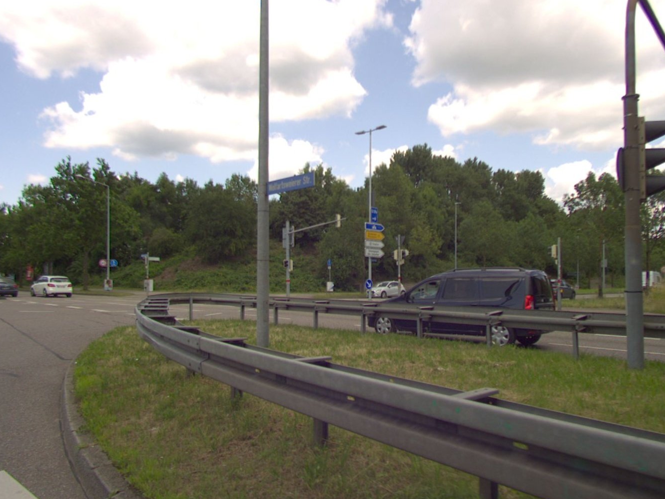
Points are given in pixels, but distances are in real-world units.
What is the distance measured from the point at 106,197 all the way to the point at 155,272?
40.2ft

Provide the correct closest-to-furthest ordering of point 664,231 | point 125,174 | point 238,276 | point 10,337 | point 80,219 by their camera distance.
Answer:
point 10,337
point 664,231
point 80,219
point 238,276
point 125,174

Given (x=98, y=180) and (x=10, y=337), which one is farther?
(x=98, y=180)

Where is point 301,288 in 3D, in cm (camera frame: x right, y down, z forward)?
(-320, 397, 5213)

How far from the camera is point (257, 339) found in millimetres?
9143

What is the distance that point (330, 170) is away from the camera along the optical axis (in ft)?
250

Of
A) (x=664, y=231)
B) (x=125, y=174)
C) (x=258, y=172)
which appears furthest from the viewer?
(x=125, y=174)

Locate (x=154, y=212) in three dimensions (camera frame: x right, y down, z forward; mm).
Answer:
(-22816, -4566, 64278)

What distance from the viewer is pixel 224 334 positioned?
9.98m

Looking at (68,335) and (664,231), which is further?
(664,231)

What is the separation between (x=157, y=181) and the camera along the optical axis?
64659 millimetres

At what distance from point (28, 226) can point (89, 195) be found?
41.3ft

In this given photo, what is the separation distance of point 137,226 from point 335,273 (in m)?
21.0

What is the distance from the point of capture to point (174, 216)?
6726 centimetres

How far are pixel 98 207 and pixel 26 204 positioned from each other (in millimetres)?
24085

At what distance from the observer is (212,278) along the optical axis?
51860mm

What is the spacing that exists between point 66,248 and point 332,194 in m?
33.7

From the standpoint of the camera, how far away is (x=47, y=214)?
173 feet

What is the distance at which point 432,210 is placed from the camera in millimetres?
78835

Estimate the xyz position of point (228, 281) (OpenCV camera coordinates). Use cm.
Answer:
(-1061, 313, 5090)

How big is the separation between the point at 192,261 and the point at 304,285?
13.8 meters

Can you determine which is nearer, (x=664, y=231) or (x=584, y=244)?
(x=664, y=231)

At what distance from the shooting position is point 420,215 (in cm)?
6634
